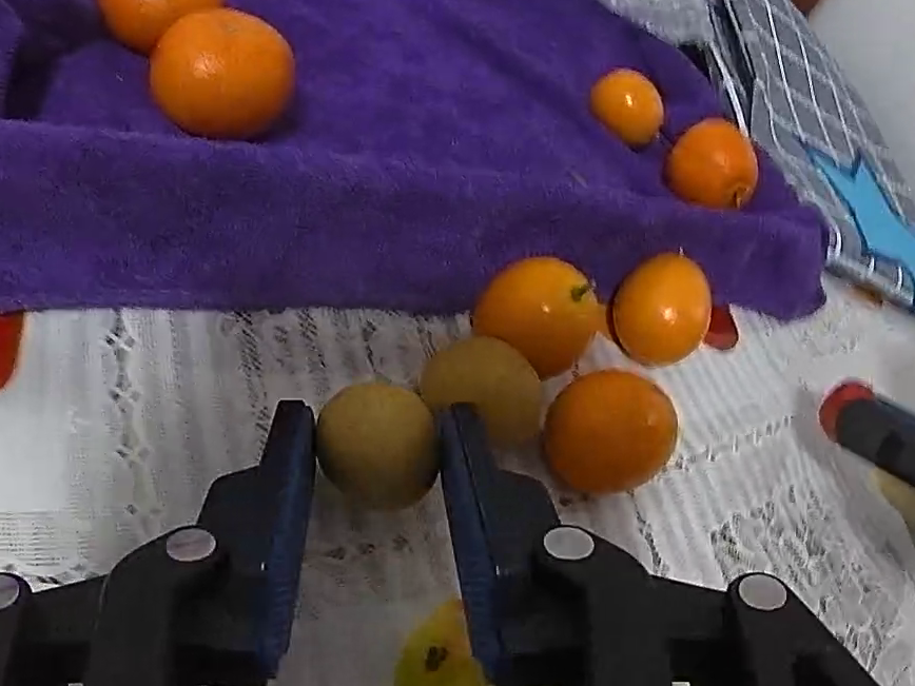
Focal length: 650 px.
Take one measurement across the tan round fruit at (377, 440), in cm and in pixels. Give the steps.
Physical size ≈ 2.4 cm
Edges: (377, 381), (377, 509)
Size in pixels = 509 − 381 = 128 px
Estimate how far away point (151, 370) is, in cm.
13.2
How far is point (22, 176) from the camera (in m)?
0.112
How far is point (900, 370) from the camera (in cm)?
27.3
